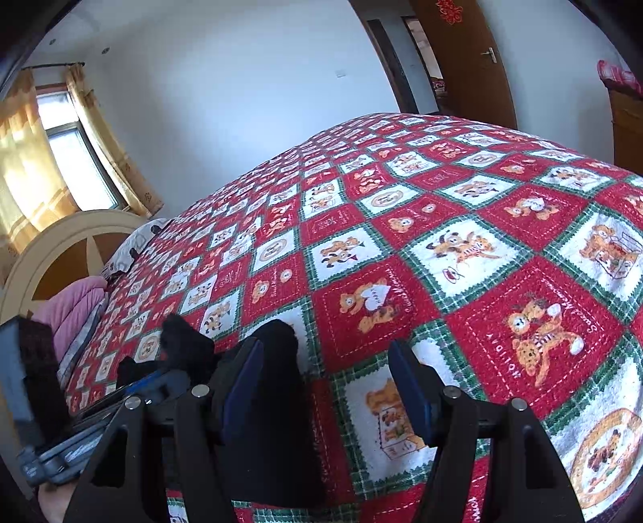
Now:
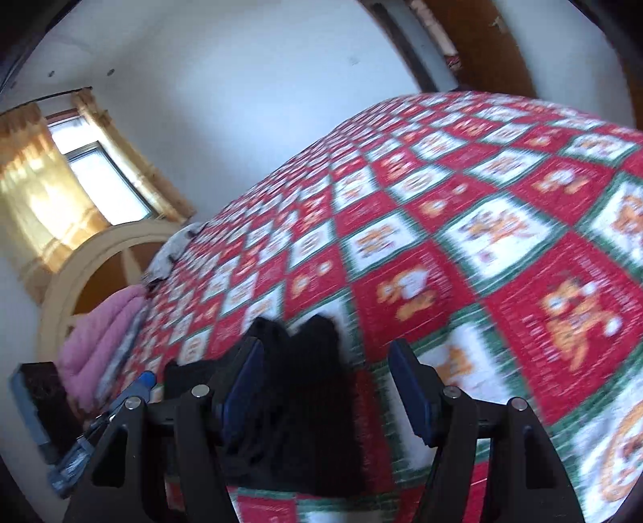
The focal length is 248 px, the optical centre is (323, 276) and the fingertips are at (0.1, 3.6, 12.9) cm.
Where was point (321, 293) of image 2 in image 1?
[281, 300]
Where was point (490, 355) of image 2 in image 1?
[452, 370]
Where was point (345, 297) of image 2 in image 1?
[305, 306]
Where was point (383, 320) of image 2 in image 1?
[344, 330]
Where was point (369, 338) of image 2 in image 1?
[329, 348]
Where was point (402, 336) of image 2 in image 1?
[363, 348]
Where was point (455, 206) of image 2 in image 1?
[423, 225]
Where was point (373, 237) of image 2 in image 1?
[338, 248]
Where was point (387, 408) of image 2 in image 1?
[346, 418]
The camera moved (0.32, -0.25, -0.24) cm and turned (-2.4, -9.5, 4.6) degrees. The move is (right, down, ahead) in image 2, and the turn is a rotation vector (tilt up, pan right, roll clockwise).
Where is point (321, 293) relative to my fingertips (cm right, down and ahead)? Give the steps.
In image 1: (281, 300)
Lens distortion: small
Without the rotation = (281, 300) rotated by (2.4, 9.5, -4.6) degrees = (324, 291)
Disparity in x = 324 - 321 = 3 px, too small to triangulate
Estimated depth ~ 27.4 cm
Right of the camera = (x - centre x) * depth / focal length = (321 - 323) * 27.4 / 248 = -0.2 cm
Down from the camera = (y - centre y) * depth / focal length = (293 - 276) * 27.4 / 248 = 1.9 cm
From the fingertips = (right, down, depth) - fingertips = (-0.2, 1.9, 27.4) - (0.1, 3.6, 12.9) = (-0.3, -1.7, 14.5) cm
Would closing now pinch that exact spot? no
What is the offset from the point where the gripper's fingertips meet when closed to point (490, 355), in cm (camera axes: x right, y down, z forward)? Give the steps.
In image 1: (452, 370)
Lens distortion: too large to triangulate
Estimated depth ~ 11.5 cm
Right of the camera ~ 9.8 cm
Down from the camera ~ 4.6 cm
From the fingertips = (right, down, depth) - fingertips = (9.8, 4.6, 11.5) - (0.1, 3.6, 12.9) = (9.7, 1.0, -1.4) cm
Would closing now pinch that exact spot? no
